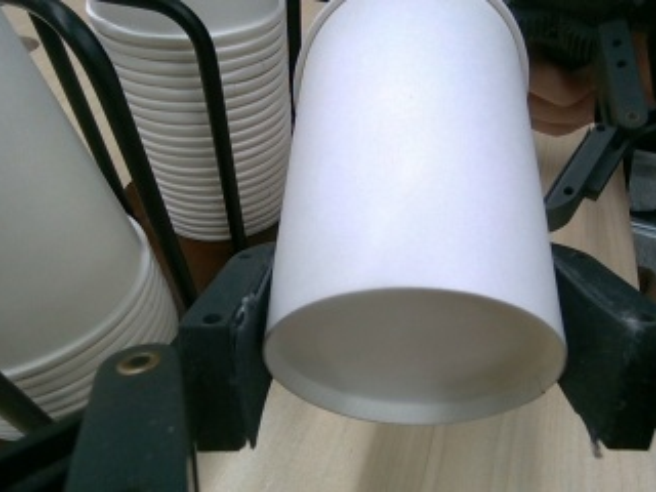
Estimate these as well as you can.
Q: hey which is further back, the spot at pixel (634, 314) or the spot at pixel (46, 275)
A: the spot at pixel (46, 275)
Q: Need depth of the spot at pixel (189, 101) from the camera.
A: 171 mm
Q: Of the spot at pixel (595, 140) and the spot at pixel (17, 411), which sits deeper in the scene?
A: the spot at pixel (595, 140)
Q: How much distance separates the camera from the spot at pixel (413, 472)?
A: 158 mm
Q: The spot at pixel (17, 411) from the spot at pixel (189, 101), distance?
A: 113 mm
